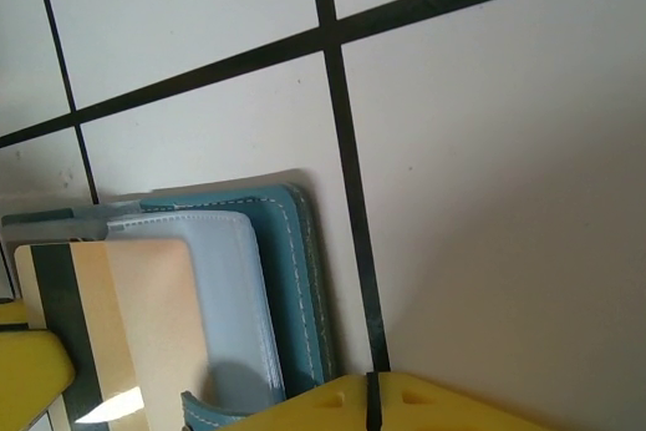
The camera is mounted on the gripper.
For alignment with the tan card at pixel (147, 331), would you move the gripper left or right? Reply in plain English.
The tan card at pixel (147, 331) is positioned to the gripper's left.
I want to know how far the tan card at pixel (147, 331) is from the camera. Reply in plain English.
The depth of the tan card at pixel (147, 331) is 4.8 inches.
